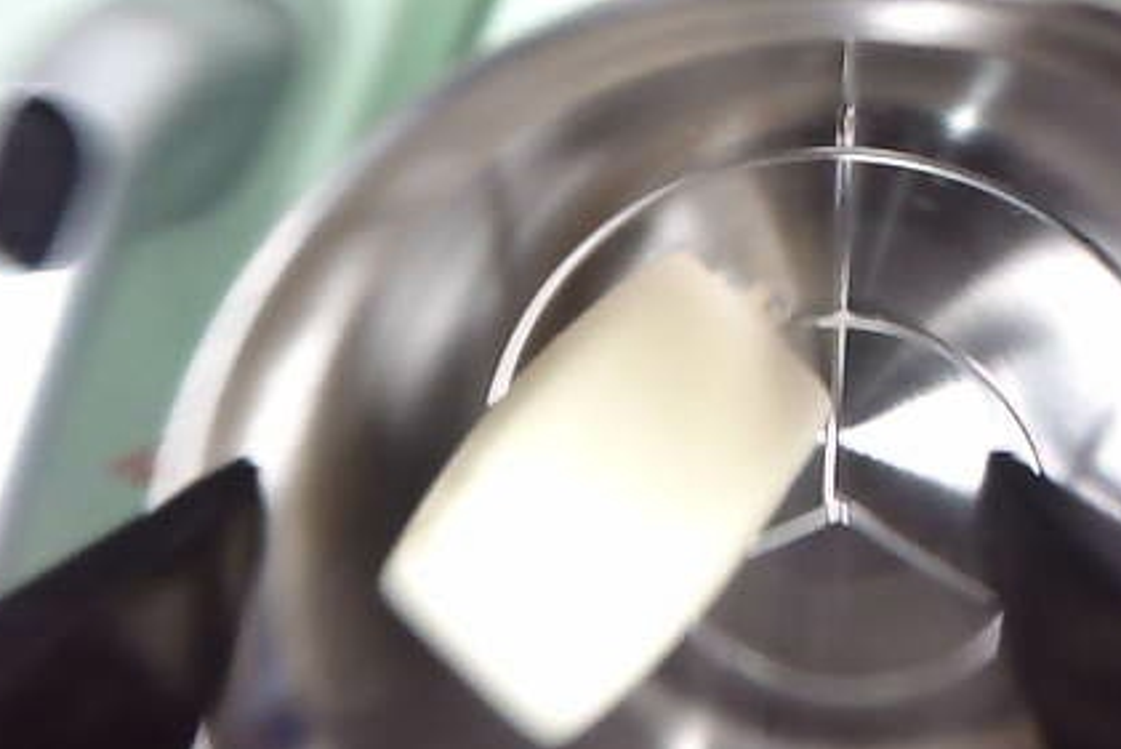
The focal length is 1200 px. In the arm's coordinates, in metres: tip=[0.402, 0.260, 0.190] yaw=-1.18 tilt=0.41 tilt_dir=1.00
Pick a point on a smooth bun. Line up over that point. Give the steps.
Smooth bun: pixel (573, 545)
Going straight down, the gripper lands at: (672, 444)
Error right in the image ≈ -0.012 m
Error up in the image ≈ -0.013 m
Image right, in the arm's axes = (cos(yaw), sin(yaw)) = (cos(-1.18), sin(-1.18)) = (0.381, -0.925)
Image up, in the arm's axes = (-sin(yaw), cos(yaw)) = (0.925, 0.381)
Move = error right × image right + error up × image up = -0.012 × (0.381, -0.925) + (-0.013) × (0.925, 0.381) = (-0.017, 0.006) m
Goal = tip + move = (0.402, 0.260) + (-0.017, 0.006) = (0.385, 0.266) m
Length of the move = √((-0.017)² + 0.006²) = 0.018 m
Lined up already (within 0.02 m)? 0.018 < 0.02, so yes
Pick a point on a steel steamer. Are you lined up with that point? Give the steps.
Steel steamer: pixel (999, 318)
Going straight down, the gripper lands at: (672, 444)
Error right in the image ≈ 0.039 m
Error up in the image ≈ 0.014 m
Image right, in the arm's axes = (cos(yaw), sin(yaw)) = (cos(-1.18), sin(-1.18)) = (0.381, -0.925)
Image up, in the arm's axes = (-sin(yaw), cos(yaw)) = (0.925, 0.381)
Move = error right × image right + error up × image up = 0.039 × (0.381, -0.925) + 0.014 × (0.925, 0.381) = (0.028, -0.031) m
Goal = tip + move = (0.402, 0.260) + (0.028, -0.031) = (0.430, 0.229) m
Length of the move = √(0.028² + (-0.031)²) = 0.042 m
Lined up (within 0.02 m)? 0.042 ≥ 0.02, so no
